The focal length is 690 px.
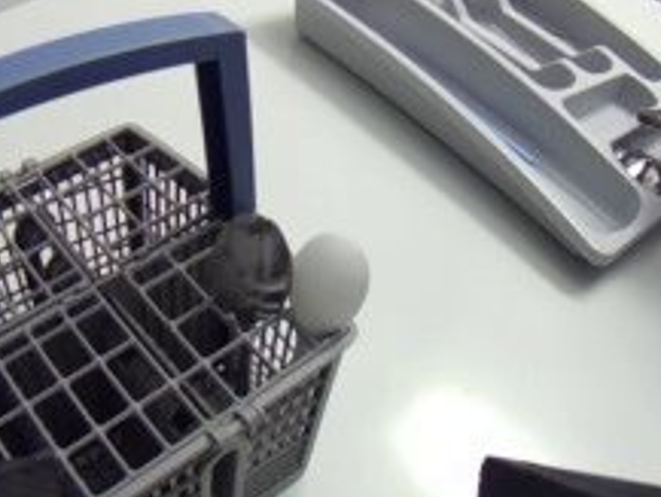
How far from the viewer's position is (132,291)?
0.801 ft

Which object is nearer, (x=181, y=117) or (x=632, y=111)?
(x=181, y=117)

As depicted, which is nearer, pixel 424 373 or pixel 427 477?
pixel 427 477

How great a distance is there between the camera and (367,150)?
1.636 ft

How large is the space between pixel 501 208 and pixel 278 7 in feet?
0.99

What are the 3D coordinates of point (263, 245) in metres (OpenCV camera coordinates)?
(-0.022, -0.001, 0.225)

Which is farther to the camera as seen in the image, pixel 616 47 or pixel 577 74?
pixel 616 47

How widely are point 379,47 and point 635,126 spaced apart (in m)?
0.21

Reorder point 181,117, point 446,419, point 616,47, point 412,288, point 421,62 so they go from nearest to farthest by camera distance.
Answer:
point 446,419 < point 412,288 < point 181,117 < point 421,62 < point 616,47

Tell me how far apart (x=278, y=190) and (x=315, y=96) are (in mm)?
116

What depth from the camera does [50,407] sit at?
0.21m

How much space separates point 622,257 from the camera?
46.6cm

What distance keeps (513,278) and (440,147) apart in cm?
12.9

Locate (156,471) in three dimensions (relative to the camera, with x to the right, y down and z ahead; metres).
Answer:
(-0.051, 0.066, 0.194)

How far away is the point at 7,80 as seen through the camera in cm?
15.6

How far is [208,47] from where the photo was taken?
0.641 feet

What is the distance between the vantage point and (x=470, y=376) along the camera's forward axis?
0.38 meters

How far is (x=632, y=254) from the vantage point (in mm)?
469

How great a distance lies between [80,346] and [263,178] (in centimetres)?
25.7

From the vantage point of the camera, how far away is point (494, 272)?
0.44m

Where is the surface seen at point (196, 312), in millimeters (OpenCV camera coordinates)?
(-46, 22, 235)

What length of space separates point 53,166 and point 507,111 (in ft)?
1.22

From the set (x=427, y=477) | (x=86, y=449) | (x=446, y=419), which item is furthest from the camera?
(x=446, y=419)
